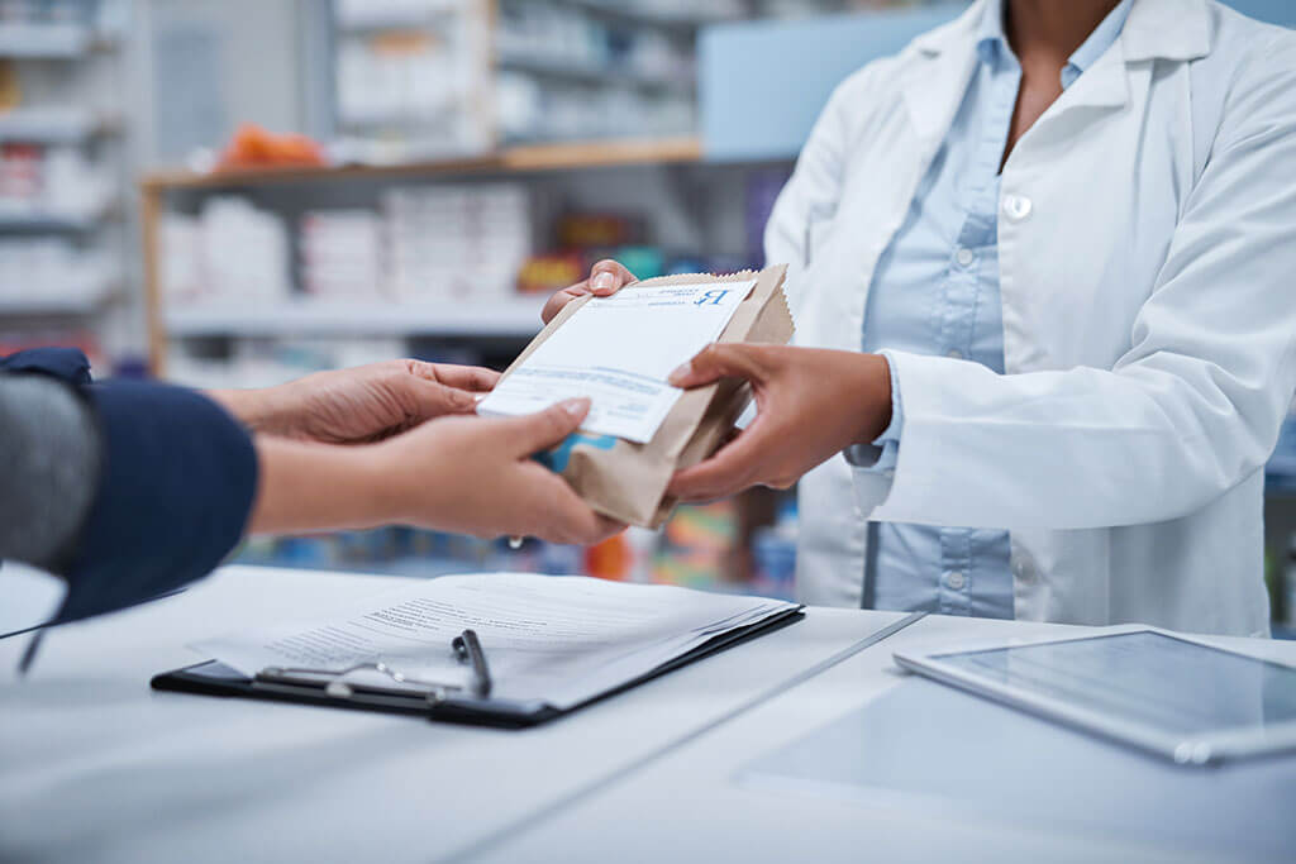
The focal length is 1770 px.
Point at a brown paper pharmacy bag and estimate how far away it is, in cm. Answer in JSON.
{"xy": [686, 423], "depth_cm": 101.1}
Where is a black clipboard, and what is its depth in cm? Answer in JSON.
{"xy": [436, 705], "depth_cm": 93.4}
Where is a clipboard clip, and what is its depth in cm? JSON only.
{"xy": [406, 682], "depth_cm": 96.2}
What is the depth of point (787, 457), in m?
1.05
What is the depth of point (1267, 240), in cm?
117.4
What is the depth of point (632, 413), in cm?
102.3
